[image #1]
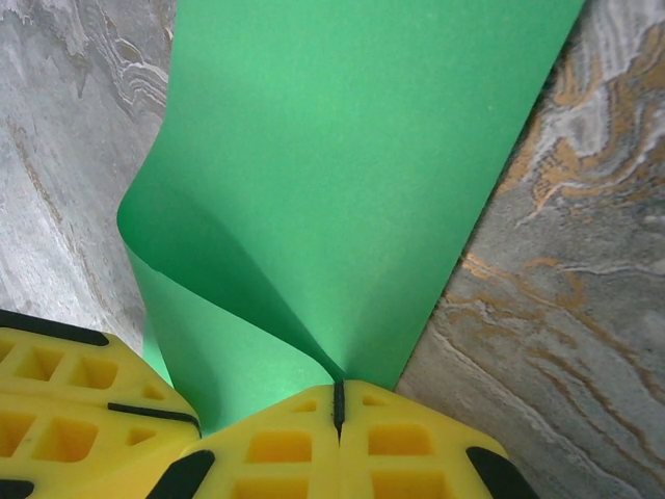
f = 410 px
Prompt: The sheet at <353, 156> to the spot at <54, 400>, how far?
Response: approximately 88 mm

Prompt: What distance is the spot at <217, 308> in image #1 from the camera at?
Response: approximately 115 mm

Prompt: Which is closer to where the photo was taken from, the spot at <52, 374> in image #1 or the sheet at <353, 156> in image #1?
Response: the sheet at <353, 156> in image #1

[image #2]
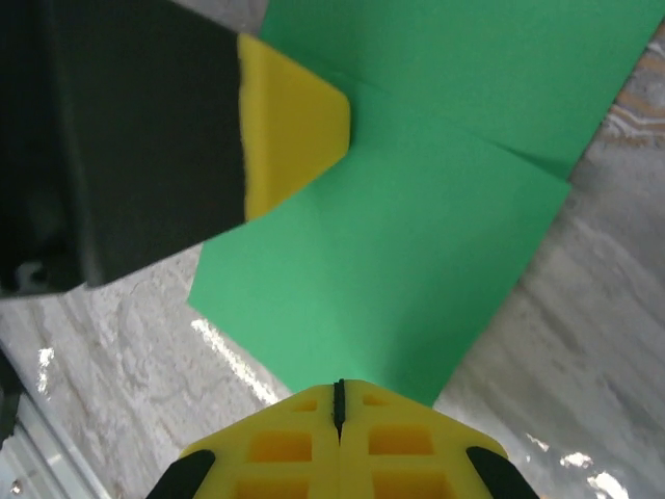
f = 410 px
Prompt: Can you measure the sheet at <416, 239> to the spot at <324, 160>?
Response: approximately 31 mm

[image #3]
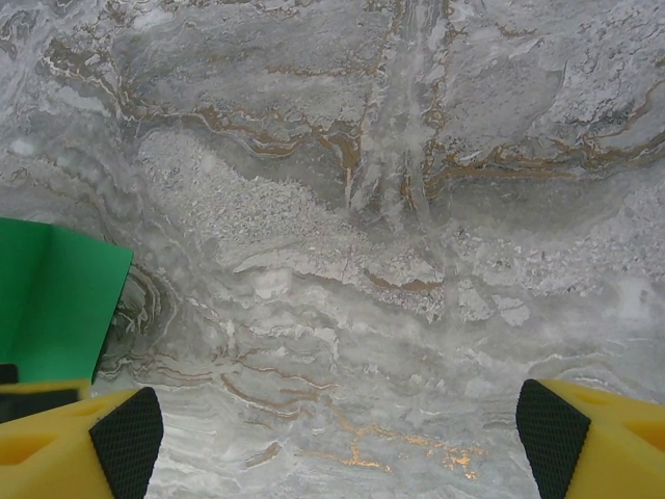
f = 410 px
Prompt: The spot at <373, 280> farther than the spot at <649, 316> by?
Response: approximately 46 mm

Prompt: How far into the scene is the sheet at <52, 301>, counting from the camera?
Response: approximately 297 mm

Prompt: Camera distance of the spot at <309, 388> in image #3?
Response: approximately 213 mm

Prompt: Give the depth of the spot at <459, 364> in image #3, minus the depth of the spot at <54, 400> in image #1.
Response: 94 mm

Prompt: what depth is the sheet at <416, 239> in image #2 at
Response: approximately 106 mm

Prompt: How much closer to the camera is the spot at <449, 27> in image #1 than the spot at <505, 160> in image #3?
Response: 128 mm

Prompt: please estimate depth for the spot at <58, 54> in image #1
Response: approximately 157 mm

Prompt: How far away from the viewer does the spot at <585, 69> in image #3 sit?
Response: approximately 185 mm

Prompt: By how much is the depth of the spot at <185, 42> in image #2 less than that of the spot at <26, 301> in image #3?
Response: 238 mm

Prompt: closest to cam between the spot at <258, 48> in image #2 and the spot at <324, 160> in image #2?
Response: the spot at <258, 48> in image #2

